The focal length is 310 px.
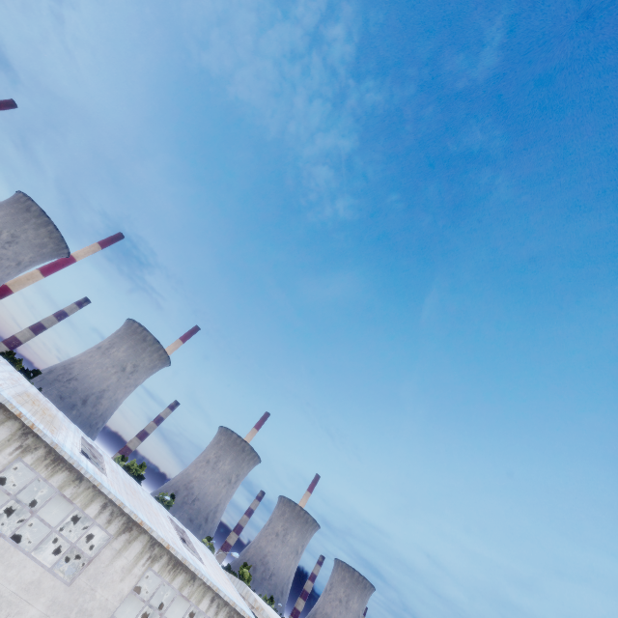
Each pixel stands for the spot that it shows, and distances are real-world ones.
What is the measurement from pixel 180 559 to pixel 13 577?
652 centimetres

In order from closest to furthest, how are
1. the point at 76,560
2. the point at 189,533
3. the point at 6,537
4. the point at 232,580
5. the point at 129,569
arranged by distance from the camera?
the point at 6,537
the point at 129,569
the point at 189,533
the point at 76,560
the point at 232,580

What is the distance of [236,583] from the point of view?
38.7 metres

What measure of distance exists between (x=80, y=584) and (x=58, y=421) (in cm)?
801

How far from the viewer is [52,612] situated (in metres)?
12.7

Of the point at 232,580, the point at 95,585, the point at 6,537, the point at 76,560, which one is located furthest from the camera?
the point at 232,580

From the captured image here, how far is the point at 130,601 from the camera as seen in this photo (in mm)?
23594

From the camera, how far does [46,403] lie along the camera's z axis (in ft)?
61.5

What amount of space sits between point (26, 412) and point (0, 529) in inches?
721

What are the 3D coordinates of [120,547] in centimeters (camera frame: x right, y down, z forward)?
(-886, 1117, 1450)

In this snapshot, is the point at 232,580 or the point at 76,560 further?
the point at 232,580

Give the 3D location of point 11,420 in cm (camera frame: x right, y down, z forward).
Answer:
(-1256, 470, 1302)

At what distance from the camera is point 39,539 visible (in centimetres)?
2405

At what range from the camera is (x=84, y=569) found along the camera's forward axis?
1361 cm

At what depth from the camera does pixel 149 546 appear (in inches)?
599

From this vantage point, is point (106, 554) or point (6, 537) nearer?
point (6, 537)

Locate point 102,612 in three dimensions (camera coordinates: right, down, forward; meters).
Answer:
(-9.12, 13.44, 13.67)

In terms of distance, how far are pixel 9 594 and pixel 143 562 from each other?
4819mm

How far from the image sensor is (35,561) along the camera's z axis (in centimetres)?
1271

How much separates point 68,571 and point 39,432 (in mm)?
31327

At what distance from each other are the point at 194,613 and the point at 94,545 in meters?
12.7

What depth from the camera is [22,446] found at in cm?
1309
